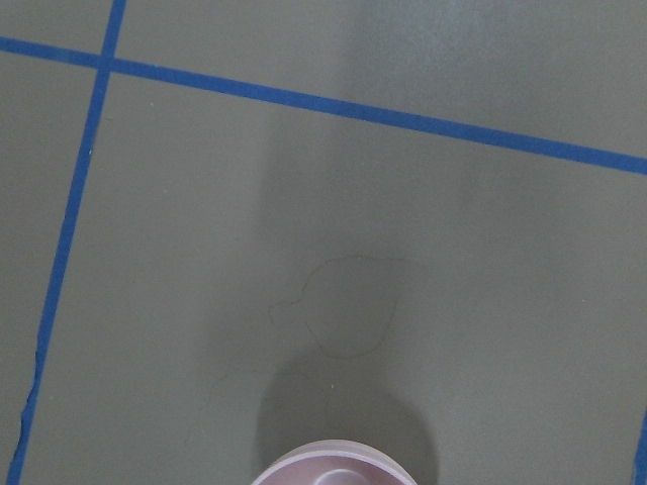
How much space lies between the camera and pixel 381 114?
0.309 m

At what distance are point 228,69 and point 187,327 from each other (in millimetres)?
181

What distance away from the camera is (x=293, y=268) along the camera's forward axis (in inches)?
12.44

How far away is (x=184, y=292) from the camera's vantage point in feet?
1.064

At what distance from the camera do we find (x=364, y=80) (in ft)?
1.017

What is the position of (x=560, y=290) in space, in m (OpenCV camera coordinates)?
(0.152, 0.032, 0.298)

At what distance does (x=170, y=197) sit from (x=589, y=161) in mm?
278

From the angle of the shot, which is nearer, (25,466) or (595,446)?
(595,446)

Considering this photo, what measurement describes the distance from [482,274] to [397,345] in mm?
72

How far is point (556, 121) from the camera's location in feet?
0.976

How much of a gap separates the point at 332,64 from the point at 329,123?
4.0 centimetres

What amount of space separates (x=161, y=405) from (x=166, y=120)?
0.653 ft

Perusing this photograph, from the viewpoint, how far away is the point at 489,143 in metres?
0.302

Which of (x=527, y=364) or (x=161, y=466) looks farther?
(x=161, y=466)

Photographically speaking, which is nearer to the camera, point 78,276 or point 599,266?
point 599,266

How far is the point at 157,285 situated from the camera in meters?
0.326

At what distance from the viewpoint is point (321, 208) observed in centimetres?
31.4

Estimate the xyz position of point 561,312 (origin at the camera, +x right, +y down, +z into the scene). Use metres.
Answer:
(0.152, 0.046, 0.298)

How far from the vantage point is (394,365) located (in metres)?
0.309

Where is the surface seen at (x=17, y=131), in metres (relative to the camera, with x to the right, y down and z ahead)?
(-0.221, -0.079, 0.336)

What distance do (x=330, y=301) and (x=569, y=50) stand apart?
224mm
